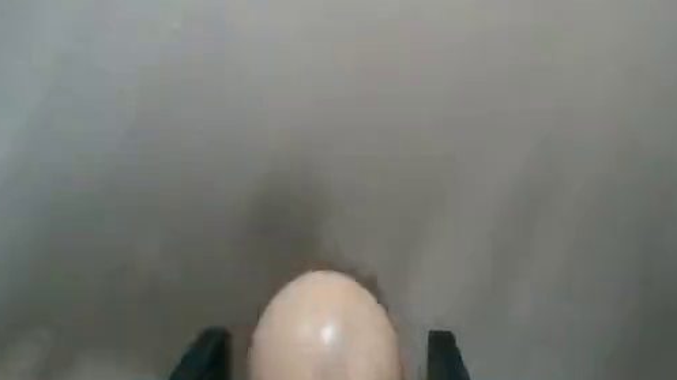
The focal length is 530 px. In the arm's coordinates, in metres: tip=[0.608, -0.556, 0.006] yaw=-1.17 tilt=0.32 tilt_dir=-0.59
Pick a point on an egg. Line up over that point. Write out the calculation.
Egg: at (326, 371)
Where the gripper would land: (329, 351)
Gap right in the image ≈ -0.008 m
Gap up in the image ≈ 0.005 m, ignoring height (the point only appears below the landing spot because of the viewpoint)
Image right, in the arm's axes = (cos(yaw), sin(yaw)) = (cos(-1.17), sin(-1.17)) = (0.390, -0.921)
Image up, in the arm's axes = (-sin(yaw), cos(yaw)) = (0.921, 0.390)
Move = gap right * image right + gap up * image up = -0.008 * (0.390, -0.921) + 0.005 * (0.921, 0.390) = (0.001, 0.009) m
New position = tip + move = (0.608, -0.556) + (0.001, 0.009) = (0.609, -0.547) m
Length of the move = sqrt(0.001^2 + 0.009^2) = 0.009 m
Already lined up (within 0.02 m)? 0.009 < 0.02, so yes
